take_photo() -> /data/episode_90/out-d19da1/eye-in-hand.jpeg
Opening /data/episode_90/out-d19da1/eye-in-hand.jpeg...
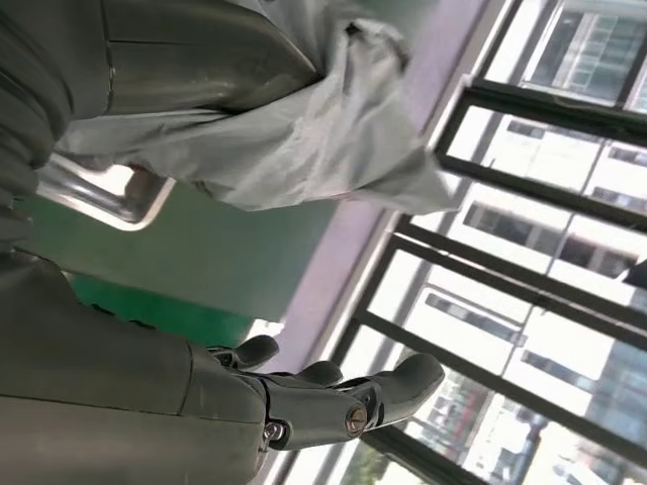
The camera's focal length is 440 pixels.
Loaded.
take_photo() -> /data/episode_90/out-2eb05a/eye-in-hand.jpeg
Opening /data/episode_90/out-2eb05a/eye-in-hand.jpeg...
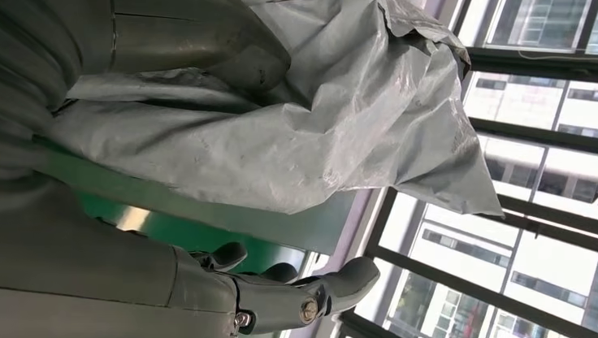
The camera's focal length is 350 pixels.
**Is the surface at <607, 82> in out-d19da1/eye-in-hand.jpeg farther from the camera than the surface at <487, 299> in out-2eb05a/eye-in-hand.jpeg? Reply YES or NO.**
YES

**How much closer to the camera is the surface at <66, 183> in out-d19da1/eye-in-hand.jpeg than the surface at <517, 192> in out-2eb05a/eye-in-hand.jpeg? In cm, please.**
255 cm

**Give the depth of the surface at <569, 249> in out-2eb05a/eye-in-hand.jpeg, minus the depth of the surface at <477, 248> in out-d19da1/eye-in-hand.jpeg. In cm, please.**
-55 cm

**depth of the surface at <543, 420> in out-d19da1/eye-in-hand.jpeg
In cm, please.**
262 cm

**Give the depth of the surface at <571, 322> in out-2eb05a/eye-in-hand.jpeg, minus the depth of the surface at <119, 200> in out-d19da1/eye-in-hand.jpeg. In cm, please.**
210 cm

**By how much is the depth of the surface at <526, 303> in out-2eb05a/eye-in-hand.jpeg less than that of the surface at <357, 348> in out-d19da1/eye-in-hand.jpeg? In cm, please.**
57 cm

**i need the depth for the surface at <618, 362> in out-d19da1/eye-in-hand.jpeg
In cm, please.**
259 cm

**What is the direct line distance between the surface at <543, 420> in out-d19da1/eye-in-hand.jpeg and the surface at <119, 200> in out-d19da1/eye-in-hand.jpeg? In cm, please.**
297 cm

